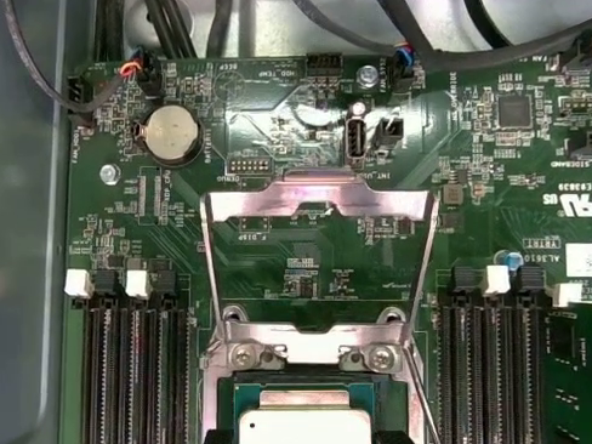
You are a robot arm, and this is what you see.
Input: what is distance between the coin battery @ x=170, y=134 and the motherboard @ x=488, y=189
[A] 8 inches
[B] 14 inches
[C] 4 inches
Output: C
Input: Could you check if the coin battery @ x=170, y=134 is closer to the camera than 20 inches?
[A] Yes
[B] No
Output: A
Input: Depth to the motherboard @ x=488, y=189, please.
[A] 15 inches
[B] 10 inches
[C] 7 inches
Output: C
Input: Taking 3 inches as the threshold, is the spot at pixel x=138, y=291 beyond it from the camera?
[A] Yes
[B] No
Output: A
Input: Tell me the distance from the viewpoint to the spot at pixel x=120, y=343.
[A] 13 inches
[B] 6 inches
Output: B
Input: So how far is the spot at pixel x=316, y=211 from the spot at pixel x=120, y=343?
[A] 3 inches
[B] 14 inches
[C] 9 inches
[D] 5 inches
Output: A
